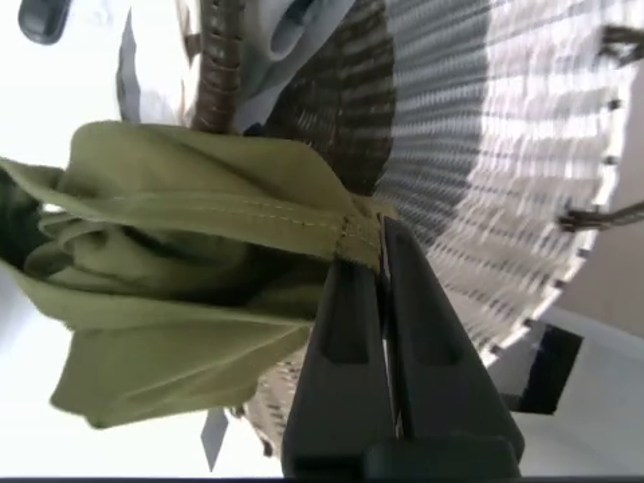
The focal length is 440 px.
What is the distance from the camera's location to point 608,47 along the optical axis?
30.8cm

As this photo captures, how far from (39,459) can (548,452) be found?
931 millimetres

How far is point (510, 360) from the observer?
1036mm

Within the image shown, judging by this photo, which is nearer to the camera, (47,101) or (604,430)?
(47,101)

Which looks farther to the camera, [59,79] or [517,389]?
[517,389]

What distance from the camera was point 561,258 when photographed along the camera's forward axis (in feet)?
1.071

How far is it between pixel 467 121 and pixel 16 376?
66.3 cm

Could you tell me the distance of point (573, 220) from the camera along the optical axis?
32.7 cm

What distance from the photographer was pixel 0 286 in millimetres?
560

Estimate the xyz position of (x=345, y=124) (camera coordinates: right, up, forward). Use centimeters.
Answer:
(3.5, 17.0, 62.7)

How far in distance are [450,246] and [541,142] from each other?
0.411 ft

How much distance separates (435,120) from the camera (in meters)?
0.492

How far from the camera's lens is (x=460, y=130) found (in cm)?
45.7

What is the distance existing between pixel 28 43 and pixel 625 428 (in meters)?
1.172

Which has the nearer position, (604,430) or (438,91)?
(438,91)

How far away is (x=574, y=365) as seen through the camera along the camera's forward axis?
38.49 inches

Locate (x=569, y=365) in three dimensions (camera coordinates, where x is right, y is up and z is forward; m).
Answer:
(0.584, -0.292, 0.988)

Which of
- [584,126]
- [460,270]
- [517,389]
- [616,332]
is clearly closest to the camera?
[584,126]

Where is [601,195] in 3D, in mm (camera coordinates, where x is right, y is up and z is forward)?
(210, 35, 314)

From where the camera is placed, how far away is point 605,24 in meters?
0.307

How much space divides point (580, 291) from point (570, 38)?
62.0 cm

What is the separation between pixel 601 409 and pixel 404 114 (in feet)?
2.567

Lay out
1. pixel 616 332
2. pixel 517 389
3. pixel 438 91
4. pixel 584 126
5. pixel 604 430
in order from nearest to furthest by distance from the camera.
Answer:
pixel 584 126
pixel 438 91
pixel 616 332
pixel 604 430
pixel 517 389
